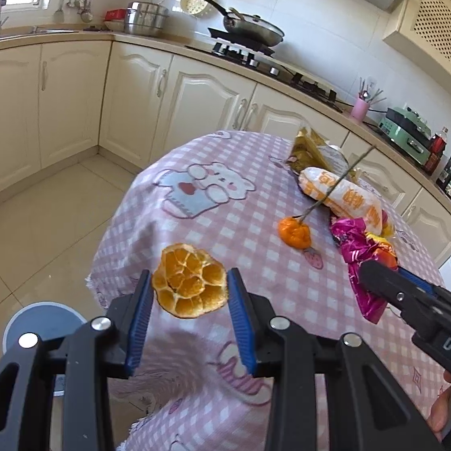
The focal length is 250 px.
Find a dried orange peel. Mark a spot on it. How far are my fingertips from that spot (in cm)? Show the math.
Where the fingertips would meet: at (188, 278), depth: about 13.1 cm
Dried orange peel: at (189, 287), depth: about 11.8 cm
Forward = object depth - fingertip depth = 11.8 - 13.1 = -1.3 cm
Right of the fingertips: about 0.1 cm
Down from the fingertips: about 0.1 cm
Straight-line distance = sqrt(forward^2 + right^2 + down^2) = sqrt((-1.3)^2 + 0.1^2 + 0.1^2) = 1.3 cm
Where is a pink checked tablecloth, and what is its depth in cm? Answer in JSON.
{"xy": [226, 227], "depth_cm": 23.7}
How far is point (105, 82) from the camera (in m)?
1.216
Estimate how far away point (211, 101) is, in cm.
100.4
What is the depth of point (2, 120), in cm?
79.1
